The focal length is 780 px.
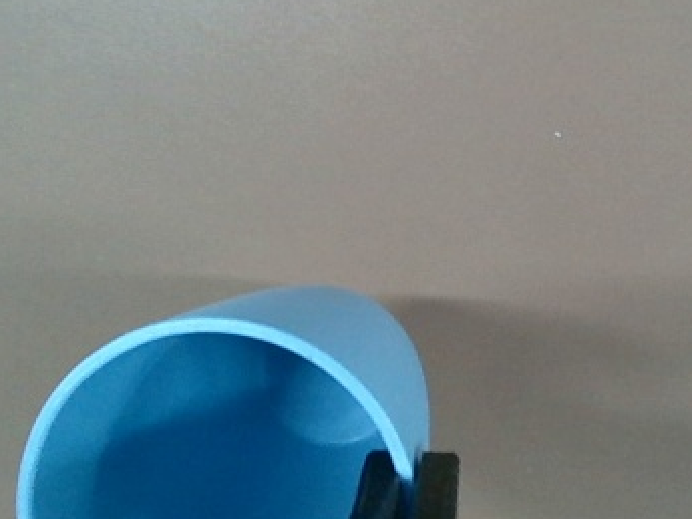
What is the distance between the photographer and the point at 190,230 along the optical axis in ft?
1.013

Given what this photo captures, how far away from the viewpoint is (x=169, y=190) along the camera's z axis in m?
0.307

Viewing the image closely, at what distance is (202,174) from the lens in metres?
0.303

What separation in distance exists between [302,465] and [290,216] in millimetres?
99

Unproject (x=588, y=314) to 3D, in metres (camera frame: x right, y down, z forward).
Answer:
(0.090, 0.021, 0.282)

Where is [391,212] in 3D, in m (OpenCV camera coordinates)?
(0.017, -0.018, 0.291)

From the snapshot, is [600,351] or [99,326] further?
[99,326]

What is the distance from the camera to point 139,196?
31.0 cm

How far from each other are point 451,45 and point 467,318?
0.101m

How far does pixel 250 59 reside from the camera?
29.1 cm

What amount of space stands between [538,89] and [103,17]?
163 millimetres

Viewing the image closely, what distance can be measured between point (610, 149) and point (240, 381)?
149mm

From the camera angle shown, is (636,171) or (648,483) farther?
(648,483)

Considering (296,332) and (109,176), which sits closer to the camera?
(296,332)

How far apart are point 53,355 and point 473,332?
167mm

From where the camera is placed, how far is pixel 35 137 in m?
0.315

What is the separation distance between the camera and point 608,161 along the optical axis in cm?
27.0

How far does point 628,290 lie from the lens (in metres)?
0.277

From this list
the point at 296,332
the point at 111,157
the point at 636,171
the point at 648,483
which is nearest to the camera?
the point at 296,332

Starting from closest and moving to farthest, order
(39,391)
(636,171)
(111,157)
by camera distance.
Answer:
(636,171)
(111,157)
(39,391)

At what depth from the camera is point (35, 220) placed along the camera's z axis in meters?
0.321

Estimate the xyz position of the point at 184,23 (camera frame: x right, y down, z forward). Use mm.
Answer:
(-59, -87, 294)

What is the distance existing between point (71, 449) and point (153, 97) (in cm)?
16.6
